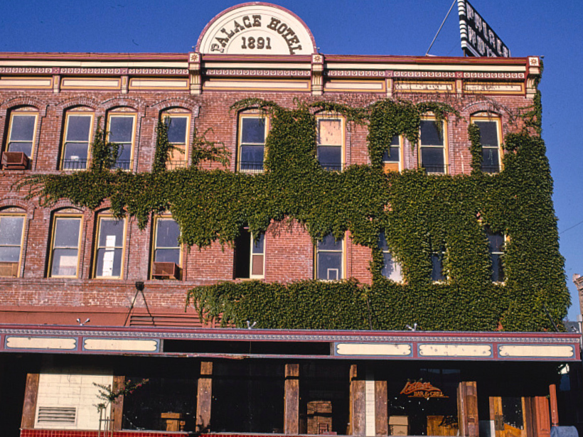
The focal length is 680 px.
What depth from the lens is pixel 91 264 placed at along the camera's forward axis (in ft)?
71.0

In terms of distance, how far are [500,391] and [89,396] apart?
1251cm

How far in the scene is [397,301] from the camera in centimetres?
2081

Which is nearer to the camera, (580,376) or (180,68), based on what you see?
(180,68)

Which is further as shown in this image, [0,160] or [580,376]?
[580,376]

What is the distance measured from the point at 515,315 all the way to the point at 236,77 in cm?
1195

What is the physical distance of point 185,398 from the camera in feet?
66.7

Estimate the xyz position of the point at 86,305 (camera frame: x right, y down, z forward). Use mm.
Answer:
(-6392, 2702, 21102)

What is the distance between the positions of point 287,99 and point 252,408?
33.2ft

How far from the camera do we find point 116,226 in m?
22.0

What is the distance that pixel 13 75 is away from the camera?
23.3m

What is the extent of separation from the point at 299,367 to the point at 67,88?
485 inches

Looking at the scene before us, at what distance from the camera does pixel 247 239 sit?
867 inches

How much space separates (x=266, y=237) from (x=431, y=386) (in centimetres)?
685

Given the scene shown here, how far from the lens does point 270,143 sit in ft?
73.3

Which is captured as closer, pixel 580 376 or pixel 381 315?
pixel 381 315

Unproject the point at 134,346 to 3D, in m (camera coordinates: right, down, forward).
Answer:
(-4.44, 3.61, 19.10)

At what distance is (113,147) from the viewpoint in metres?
22.6

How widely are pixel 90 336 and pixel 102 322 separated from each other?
1792 millimetres

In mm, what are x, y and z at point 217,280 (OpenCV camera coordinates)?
(-2318, 1929, 21149)

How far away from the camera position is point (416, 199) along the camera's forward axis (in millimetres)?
21688
